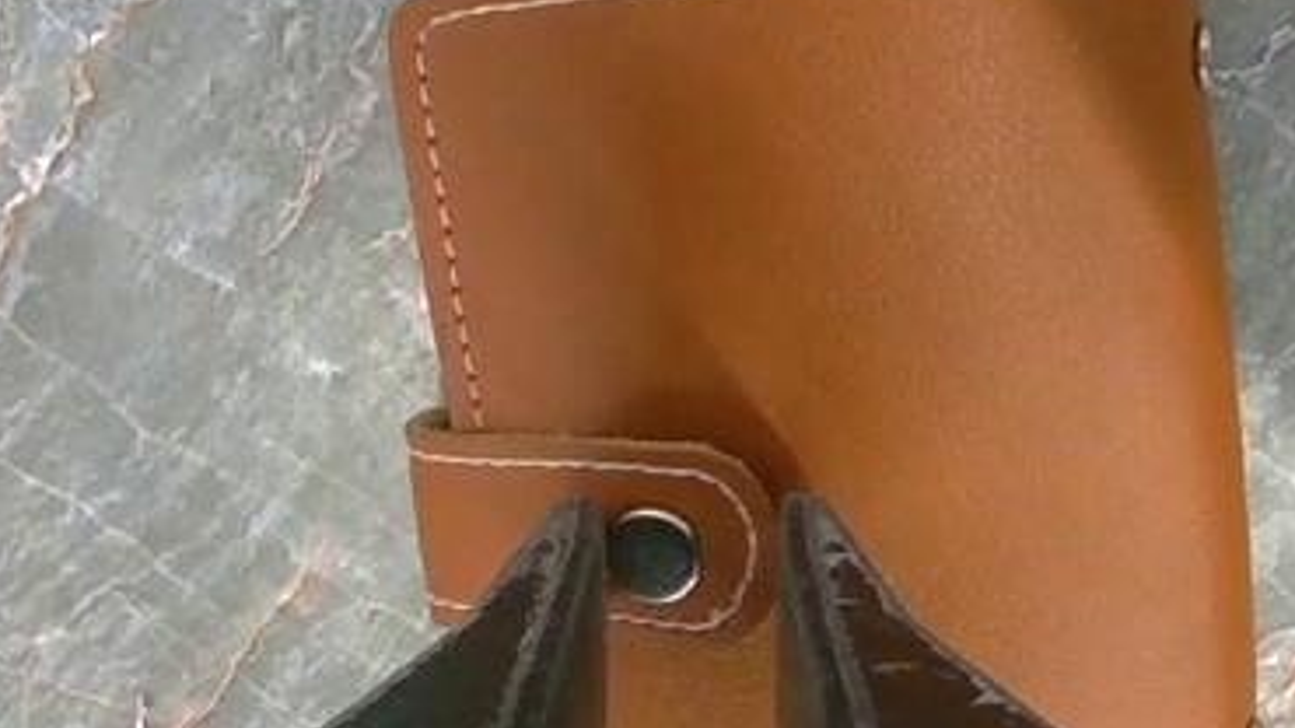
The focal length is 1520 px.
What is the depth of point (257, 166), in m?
0.163
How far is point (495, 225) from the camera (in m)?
0.146
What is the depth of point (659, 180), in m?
0.144
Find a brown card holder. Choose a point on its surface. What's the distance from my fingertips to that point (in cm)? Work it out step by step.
Where the fingertips would meet: at (690, 537), depth ~ 14.9 cm
Brown card holder: at (883, 204), depth ~ 14.4 cm
Forward = object depth - fingertip depth = 14.4 - 14.9 = -0.5 cm
Right of the fingertips ~ 1.8 cm
Down from the fingertips ~ -3.2 cm
Total distance = sqrt(forward**2 + right**2 + down**2) = sqrt((-0.5)**2 + 1.8**2 + (-3.2)**2) = 3.7 cm
